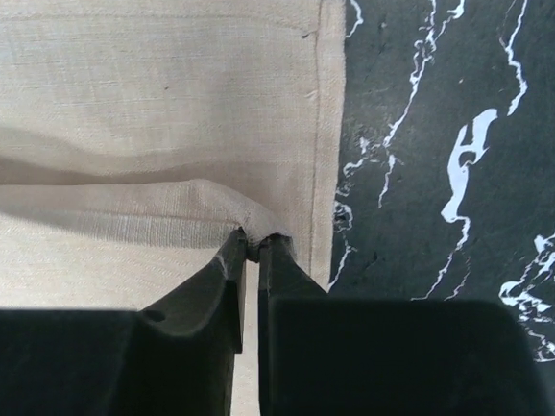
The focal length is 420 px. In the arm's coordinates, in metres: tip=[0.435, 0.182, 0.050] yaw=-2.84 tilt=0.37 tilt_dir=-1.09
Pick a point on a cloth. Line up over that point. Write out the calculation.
Cloth: pixel (104, 118)
Going straight down, the gripper lands at: (260, 201)
Gap right in the image ≈ -0.061 m
Gap up in the image ≈ 0.034 m
Image right, in the arm's axes = (cos(yaw), sin(yaw)) = (cos(-2.84), sin(-2.84)) = (-0.955, -0.297)
Image up, in the arm's axes = (-sin(yaw), cos(yaw)) = (0.297, -0.955)
Move = gap right × image right + gap up × image up = -0.061 × (-0.955, -0.297) + 0.034 × (0.297, -0.955) = (0.068, -0.014) m
New position = tip + move = (0.435, 0.182) + (0.068, -0.014) = (0.503, 0.168) m
Distance to move = √(0.068² + (-0.014)²) = 0.069 m
Lined up already (within 0.02 m)? 0.069 ≥ 0.02, so no
